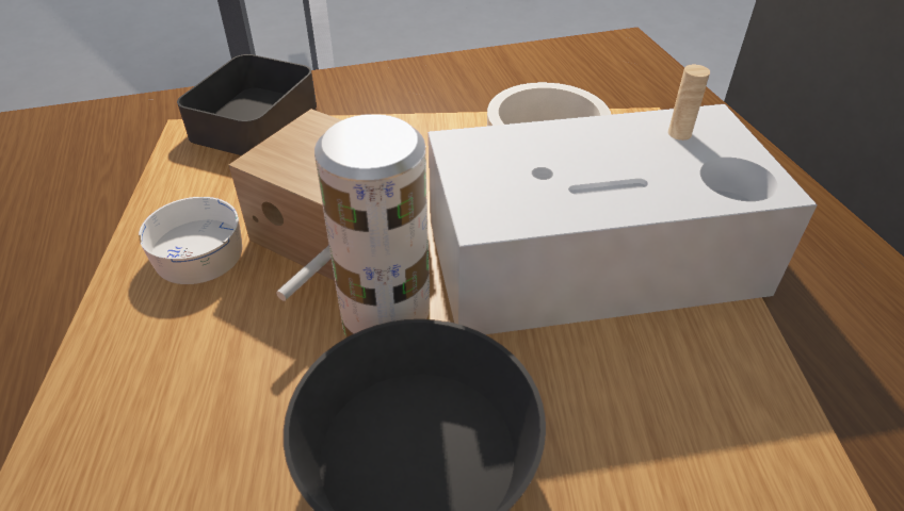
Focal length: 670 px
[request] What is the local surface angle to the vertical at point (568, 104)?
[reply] Around 0°
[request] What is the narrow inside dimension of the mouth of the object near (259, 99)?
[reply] Around 0.075 m
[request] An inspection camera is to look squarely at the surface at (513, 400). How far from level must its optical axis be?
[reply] Around 19°
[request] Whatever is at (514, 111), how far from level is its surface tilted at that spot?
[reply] Around 90°
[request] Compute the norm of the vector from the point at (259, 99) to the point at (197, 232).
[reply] Around 0.187 m
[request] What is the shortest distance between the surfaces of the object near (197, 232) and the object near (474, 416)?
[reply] Around 0.126 m
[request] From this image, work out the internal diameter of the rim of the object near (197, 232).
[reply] Around 0.060 m
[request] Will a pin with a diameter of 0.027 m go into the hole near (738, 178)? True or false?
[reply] True
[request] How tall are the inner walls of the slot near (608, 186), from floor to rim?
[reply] Around 0.003 m
